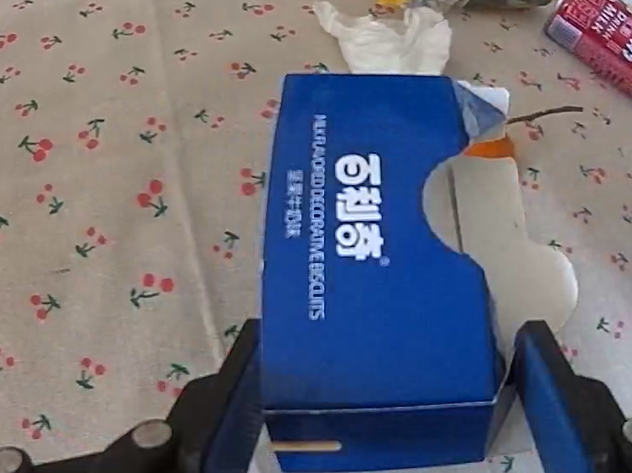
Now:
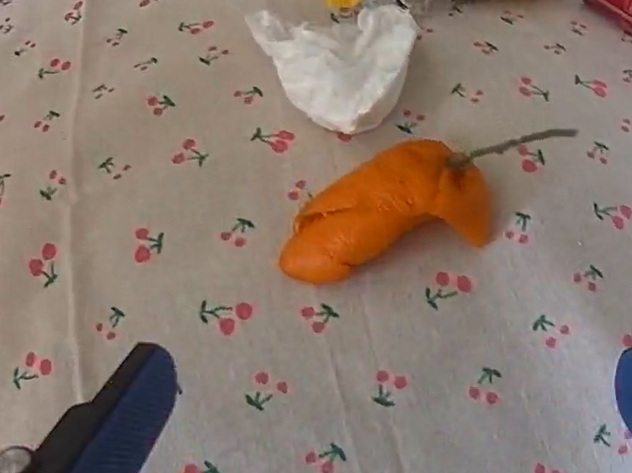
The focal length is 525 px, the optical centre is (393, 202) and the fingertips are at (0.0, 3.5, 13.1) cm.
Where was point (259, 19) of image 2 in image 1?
[322, 7]
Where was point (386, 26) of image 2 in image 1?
[428, 24]
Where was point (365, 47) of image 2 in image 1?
[413, 39]
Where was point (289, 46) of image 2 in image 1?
[362, 32]
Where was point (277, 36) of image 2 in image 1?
[344, 23]
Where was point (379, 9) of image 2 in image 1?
[419, 10]
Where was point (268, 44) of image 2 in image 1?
[339, 29]
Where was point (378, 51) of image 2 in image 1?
[424, 43]
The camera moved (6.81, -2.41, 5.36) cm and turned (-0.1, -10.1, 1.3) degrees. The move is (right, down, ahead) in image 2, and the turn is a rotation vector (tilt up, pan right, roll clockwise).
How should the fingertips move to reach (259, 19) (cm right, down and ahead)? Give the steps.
Same point in image 1: (322, 7)
Lens distortion: significant, but it mostly cancels in the depth
With the camera's turn undone = (322, 7) rotated by (0.1, 10.1, -1.3) degrees = (411, 8)
Shift in x = 411 - 259 = 152 px
Pixels from centre = 411 - 393 = 18 px
Depth = (focal length * move right - pixels from centre * move ahead) / shift = (525 * 6.81 - 18 * 5.36) / 152 = (3575.25 - 96.48) / 152 = 3478.77 / 152 = 22.9 cm
Right of the camera: about -6.3 cm
Down from the camera: about -8.6 cm
From the fingertips = (right, down, depth) - fingertips = (-6.3, -8.6, 22.9) - (0.0, 3.5, 13.1) = (-6.3, -12.1, 9.8) cm
Would closing now pinch that exact spot? no
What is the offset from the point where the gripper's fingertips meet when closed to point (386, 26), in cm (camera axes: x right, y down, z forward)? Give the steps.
Same point in image 1: (428, 24)
Lens distortion: small
With the camera's turn undone = (428, 24) rotated by (0.1, 10.1, -1.3) degrees = (519, 16)
Shift in x = 519 - 386 = 133 px
Pixels from centre = 519 - 393 = 126 px
Depth = (focal length * move right - pixels from centre * move ahead) / shift = (525 * 6.81 - 126 * 5.36) / 133 = (3575.25 - 675.36) / 133 = 2899.89 / 133 = 21.8 cm
Right of the camera: about -0.3 cm
Down from the camera: about -7.6 cm
From the fingertips = (right, down, depth) - fingertips = (-0.3, -7.6, 21.8) - (0.0, 3.5, 13.1) = (-0.3, -11.1, 8.7) cm
Would closing now pinch that exact spot? no
